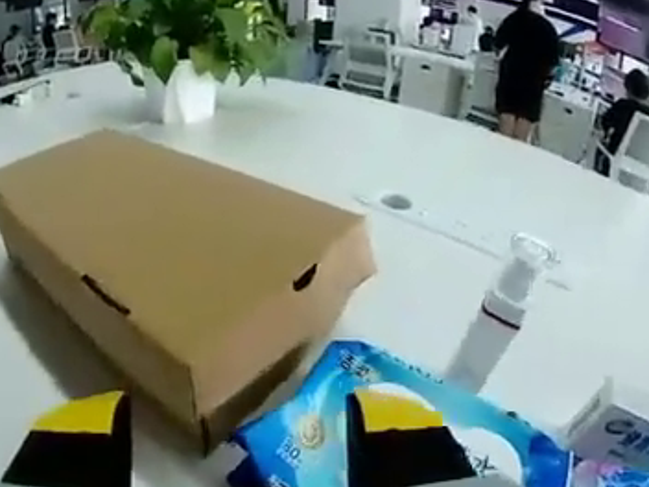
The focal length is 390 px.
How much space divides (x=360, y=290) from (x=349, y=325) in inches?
1.79

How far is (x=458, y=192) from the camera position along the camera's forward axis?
538mm

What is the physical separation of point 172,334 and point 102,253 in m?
0.073

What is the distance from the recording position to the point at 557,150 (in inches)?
96.34

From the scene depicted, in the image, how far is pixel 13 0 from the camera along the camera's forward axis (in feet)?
12.295

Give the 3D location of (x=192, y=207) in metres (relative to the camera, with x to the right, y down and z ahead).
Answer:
(-0.081, -0.022, 0.230)

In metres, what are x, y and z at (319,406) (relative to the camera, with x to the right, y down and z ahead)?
(0.001, 0.084, 0.189)

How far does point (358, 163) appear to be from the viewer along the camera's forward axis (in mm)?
584

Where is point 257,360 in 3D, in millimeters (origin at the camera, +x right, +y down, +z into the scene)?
(-31, 57, 181)

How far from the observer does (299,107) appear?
2.780 feet

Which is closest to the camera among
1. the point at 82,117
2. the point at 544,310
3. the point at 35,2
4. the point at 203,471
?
the point at 203,471

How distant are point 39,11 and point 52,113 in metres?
6.190

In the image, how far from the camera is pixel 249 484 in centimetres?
16.8

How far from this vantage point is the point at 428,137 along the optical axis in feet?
2.491

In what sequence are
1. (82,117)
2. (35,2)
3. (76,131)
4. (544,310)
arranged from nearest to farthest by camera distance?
(544,310)
(76,131)
(82,117)
(35,2)

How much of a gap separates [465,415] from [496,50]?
9.281ft

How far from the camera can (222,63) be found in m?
0.599

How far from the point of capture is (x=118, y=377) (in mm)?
217

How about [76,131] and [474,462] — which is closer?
[474,462]

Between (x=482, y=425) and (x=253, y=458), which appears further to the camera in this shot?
(x=482, y=425)

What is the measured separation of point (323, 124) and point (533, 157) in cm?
48.5

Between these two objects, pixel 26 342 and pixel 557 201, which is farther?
pixel 557 201

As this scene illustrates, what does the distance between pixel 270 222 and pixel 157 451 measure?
0.150 meters
